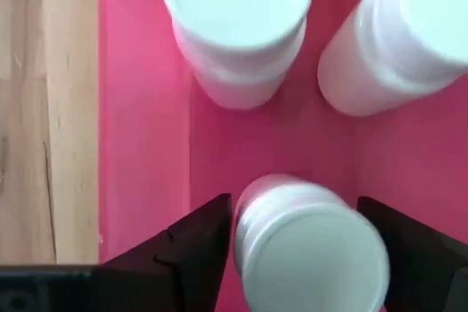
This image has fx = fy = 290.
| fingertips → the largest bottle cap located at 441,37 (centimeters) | 7.1 |
